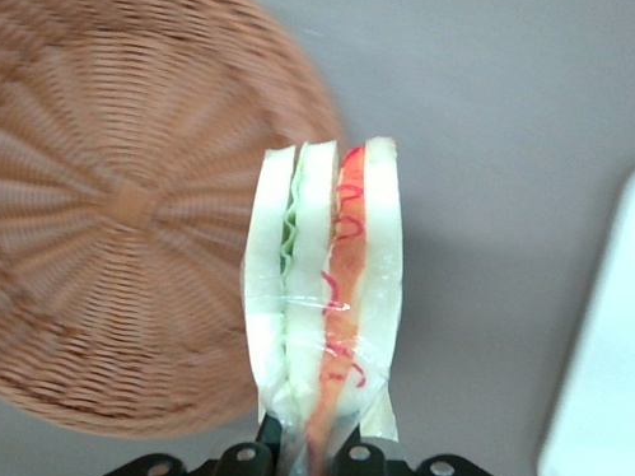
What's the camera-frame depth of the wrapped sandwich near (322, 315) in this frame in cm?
roughly 14.1 centimeters
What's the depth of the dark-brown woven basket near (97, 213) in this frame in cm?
roughly 34.7 centimeters
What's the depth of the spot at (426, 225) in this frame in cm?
roughly 33.4 centimeters
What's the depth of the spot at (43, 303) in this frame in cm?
roughly 35.9 centimeters
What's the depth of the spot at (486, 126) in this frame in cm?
roughly 31.8 centimeters
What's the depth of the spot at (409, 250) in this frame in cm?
roughly 33.8 centimeters
